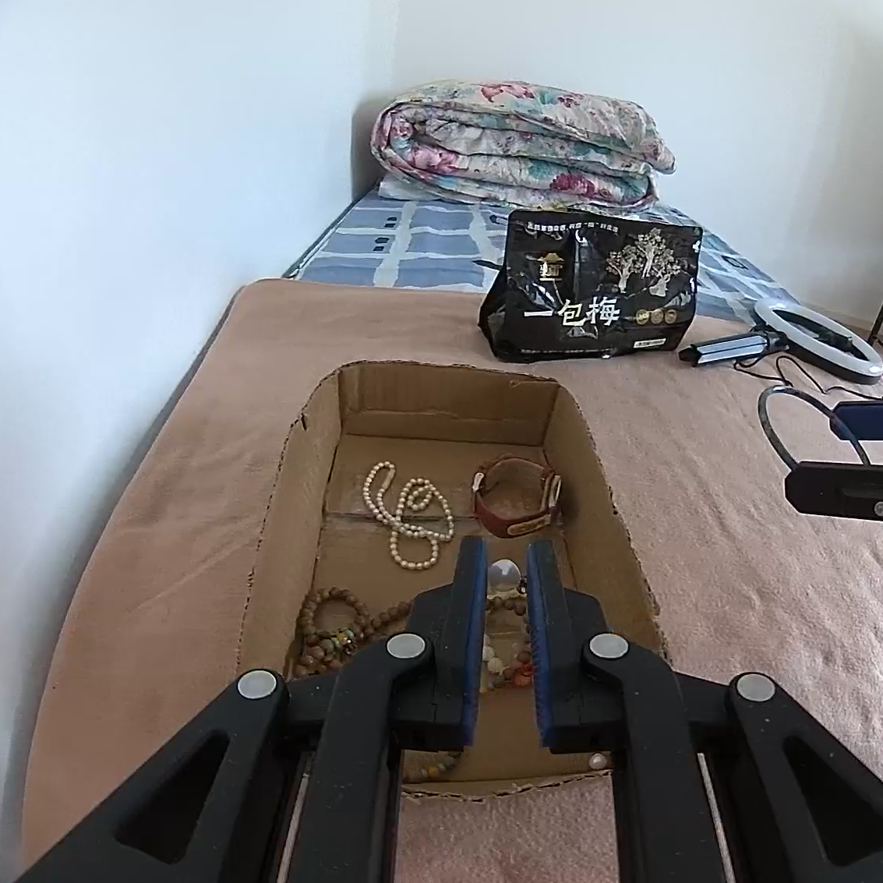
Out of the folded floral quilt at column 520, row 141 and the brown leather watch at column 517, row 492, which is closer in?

The brown leather watch.

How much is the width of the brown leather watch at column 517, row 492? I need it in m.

About 0.06 meters.

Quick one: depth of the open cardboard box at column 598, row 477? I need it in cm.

About 27 centimeters.

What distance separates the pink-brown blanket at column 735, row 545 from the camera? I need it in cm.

About 32 centimeters.

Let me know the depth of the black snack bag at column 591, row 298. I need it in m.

About 0.47 meters.

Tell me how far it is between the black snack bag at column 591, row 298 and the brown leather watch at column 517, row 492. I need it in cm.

About 24 centimeters.

